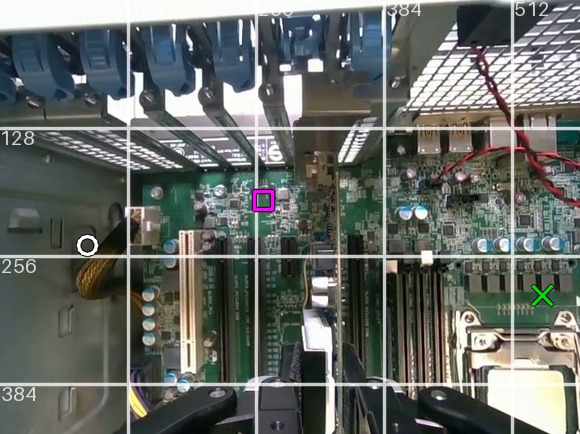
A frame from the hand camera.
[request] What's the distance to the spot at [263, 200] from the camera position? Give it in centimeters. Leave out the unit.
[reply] 22.7
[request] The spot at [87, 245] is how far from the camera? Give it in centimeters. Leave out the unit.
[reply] 18.9
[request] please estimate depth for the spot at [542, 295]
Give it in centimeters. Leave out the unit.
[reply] 21.2
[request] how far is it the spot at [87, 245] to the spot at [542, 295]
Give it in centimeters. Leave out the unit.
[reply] 26.3
